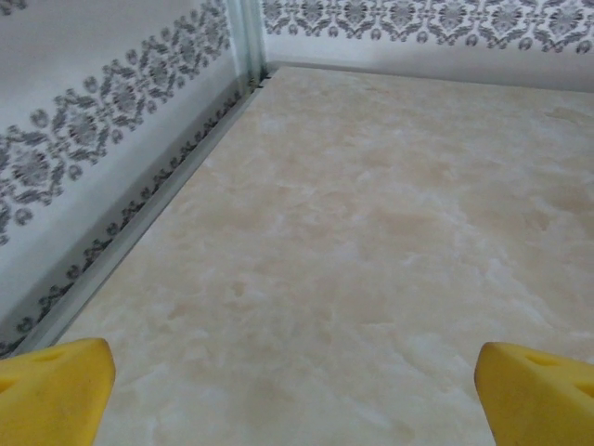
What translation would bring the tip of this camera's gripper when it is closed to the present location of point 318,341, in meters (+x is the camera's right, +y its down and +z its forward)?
(0.018, 0.044, 0.155)

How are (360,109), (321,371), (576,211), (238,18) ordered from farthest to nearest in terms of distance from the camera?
1. (238,18)
2. (360,109)
3. (576,211)
4. (321,371)

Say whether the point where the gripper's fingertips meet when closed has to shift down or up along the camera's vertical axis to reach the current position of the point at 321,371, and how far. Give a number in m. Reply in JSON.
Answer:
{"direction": "down", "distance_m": 0.059}

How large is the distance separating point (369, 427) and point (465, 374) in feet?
0.227

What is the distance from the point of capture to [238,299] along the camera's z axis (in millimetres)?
277

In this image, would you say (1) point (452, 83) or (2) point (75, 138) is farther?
(1) point (452, 83)

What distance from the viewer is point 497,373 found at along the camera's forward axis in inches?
3.35

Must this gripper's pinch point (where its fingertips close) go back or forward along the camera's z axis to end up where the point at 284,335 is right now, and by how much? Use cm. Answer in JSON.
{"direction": "forward", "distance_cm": 16.0}

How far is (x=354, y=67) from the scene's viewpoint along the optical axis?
526 millimetres

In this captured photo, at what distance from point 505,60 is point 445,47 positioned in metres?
0.074

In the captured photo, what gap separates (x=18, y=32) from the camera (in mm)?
267

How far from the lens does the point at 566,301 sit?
25.3cm

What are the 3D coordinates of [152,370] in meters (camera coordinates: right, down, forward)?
(-0.093, 0.097, 0.245)

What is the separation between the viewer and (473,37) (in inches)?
17.59

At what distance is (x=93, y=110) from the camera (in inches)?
13.32

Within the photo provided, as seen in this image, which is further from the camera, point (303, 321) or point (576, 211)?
point (576, 211)

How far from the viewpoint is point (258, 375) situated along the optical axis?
0.237 meters

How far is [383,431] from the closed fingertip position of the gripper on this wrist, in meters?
0.152

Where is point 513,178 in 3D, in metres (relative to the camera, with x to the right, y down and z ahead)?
(0.209, -0.044, 0.340)

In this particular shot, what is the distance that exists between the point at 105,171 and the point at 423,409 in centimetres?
34.7

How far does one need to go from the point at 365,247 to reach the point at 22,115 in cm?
29.0

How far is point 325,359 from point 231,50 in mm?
461

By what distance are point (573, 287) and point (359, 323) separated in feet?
0.516

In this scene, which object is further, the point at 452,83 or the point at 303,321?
the point at 452,83

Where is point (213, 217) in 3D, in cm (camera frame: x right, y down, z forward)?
(-7.2, -0.8, 33.9)

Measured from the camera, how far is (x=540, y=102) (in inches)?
16.53

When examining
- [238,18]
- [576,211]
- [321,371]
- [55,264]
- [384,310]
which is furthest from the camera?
[238,18]
